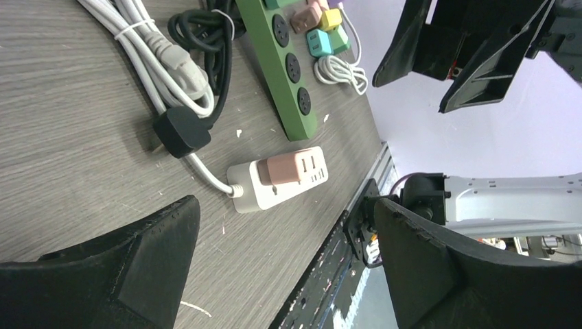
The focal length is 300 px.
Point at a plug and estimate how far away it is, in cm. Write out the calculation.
Pixel: (182, 133)
Edge pixels: (167, 110), (194, 151)
Span in pixels = √((194 - 167)² + (151 - 110)²) = 49 px
True span ≈ 3.4 cm
Distance from the camera = focal length × true span / span in pixels = 300 × 3.4 / 49 = 20.8 cm
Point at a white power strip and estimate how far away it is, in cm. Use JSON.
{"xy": [261, 197], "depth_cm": 28.5}
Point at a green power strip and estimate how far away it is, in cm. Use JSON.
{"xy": [270, 30], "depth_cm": 32.0}
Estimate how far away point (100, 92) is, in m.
0.208
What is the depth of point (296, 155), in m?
0.265
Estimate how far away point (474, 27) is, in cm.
26.8
